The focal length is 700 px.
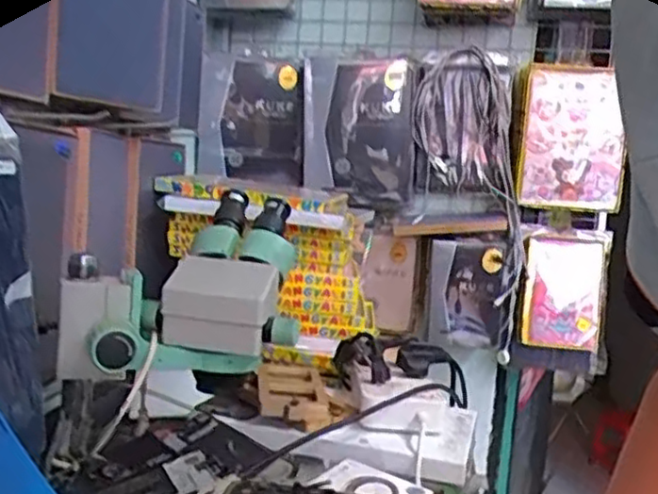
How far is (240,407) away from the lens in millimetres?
826

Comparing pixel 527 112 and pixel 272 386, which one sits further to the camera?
pixel 527 112

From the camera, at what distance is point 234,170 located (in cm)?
145.8

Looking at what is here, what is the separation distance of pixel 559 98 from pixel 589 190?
0.598 ft

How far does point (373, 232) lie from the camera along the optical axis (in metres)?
1.427

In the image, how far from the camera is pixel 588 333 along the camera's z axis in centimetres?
139.0

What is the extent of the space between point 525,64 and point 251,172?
60.2cm

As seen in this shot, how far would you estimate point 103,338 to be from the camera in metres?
0.671

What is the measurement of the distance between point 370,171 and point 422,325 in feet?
1.164

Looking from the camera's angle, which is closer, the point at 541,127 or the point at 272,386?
the point at 272,386

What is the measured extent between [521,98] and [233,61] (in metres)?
0.573

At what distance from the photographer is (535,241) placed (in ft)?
4.514

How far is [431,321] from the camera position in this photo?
1.383m

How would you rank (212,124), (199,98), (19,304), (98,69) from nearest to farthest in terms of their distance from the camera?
(19,304)
(98,69)
(199,98)
(212,124)

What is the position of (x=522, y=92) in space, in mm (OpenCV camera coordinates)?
(382, -304, 1388)

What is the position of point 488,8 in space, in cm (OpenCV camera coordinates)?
(29.3, -43.9, 129.1)

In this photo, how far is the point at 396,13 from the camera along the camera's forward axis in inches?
57.70

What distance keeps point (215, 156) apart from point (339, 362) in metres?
0.607

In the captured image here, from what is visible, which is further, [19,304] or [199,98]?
[199,98]

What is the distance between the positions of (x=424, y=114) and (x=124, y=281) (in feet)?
2.656

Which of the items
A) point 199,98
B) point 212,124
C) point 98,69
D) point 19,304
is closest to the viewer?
point 19,304

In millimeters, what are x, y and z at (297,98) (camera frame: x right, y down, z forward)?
(-63, -295, 1396)

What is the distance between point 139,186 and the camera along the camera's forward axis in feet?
3.261
